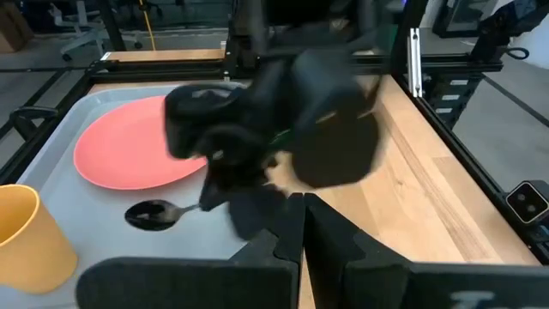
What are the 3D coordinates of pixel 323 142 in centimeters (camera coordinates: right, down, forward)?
(2.7, -0.9, 16.2)

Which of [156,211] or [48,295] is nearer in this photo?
[48,295]

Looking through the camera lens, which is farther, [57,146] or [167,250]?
[57,146]

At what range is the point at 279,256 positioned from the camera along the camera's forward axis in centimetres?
6.0

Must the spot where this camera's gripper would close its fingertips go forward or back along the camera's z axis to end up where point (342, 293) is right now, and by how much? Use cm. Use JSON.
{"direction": "back", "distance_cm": 5.0}

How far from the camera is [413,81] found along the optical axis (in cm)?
62.8

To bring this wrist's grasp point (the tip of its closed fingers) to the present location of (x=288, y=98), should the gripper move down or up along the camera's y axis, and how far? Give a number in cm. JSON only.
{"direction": "up", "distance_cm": 5.7}

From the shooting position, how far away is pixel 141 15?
3.08 m

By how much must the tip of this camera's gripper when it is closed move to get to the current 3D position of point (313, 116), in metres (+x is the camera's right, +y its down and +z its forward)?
(0.010, -0.041, 0.042)

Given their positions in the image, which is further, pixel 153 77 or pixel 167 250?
pixel 153 77

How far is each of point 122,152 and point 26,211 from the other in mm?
191

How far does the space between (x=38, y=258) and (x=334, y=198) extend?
1.161 feet

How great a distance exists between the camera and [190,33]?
3135 millimetres

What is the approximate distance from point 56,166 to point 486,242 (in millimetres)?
648

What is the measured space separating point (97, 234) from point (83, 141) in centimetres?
18.6

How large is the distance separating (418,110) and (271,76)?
509 millimetres

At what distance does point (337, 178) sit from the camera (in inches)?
7.09

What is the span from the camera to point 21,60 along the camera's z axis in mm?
2509

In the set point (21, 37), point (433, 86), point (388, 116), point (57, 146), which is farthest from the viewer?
point (21, 37)

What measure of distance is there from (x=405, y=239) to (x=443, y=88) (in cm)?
53.5

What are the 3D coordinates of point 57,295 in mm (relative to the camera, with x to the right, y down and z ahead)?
(-244, 154, 306)

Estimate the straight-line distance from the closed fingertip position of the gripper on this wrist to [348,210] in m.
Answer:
0.31

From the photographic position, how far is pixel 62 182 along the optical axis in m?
0.42

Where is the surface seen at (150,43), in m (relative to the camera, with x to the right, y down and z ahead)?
(-1.322, -1.190, 2.883)

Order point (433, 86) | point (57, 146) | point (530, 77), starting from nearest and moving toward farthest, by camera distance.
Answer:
point (57, 146) < point (433, 86) < point (530, 77)

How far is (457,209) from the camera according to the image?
0.40 metres

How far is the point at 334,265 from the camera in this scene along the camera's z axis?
6.5cm
